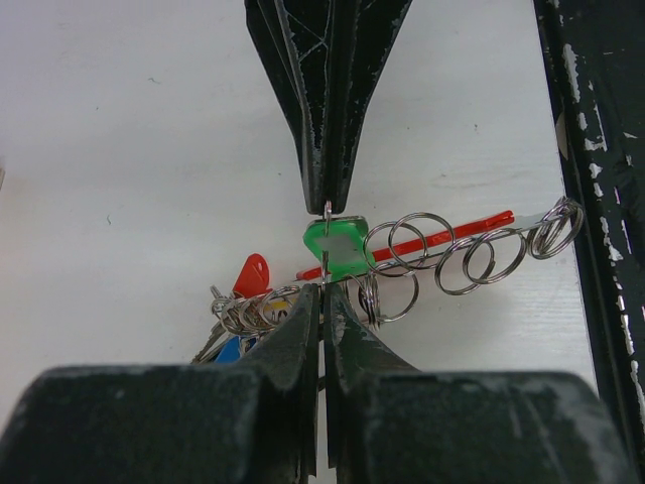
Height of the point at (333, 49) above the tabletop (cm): 14.1
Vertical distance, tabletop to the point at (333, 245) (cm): 8.2
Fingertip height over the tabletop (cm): 7.2
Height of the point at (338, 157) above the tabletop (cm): 11.3
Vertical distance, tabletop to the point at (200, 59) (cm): 0.0
